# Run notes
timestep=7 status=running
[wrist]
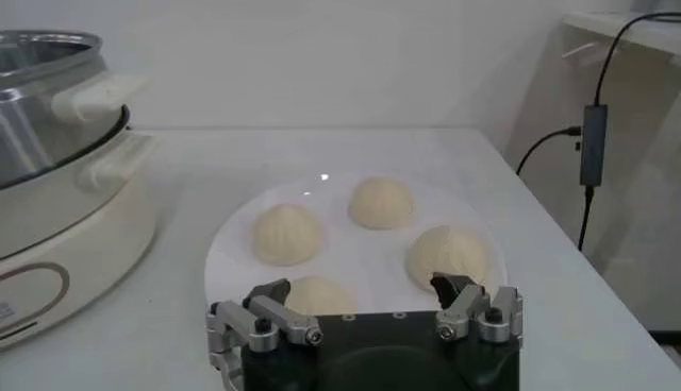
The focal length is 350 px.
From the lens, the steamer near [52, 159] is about 288 millimetres away.
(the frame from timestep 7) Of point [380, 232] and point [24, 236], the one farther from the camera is point [380, 232].
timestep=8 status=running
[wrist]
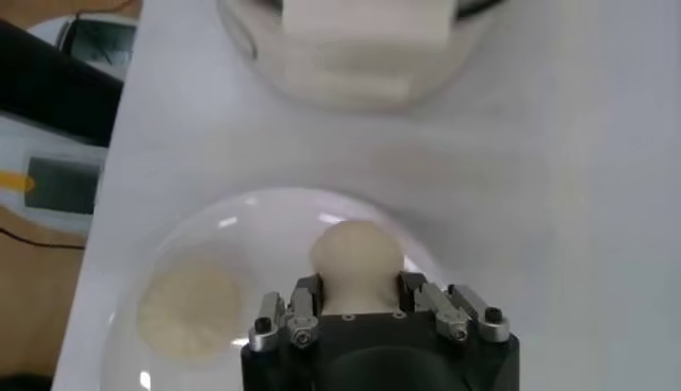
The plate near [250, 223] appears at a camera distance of 318 millimetres.
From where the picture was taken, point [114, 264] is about 320 millimetres away.
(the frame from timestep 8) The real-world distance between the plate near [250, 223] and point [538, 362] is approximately 304 millimetres.
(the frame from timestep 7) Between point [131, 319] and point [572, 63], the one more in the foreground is point [131, 319].
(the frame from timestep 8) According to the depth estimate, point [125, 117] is 343 millimetres from the camera.
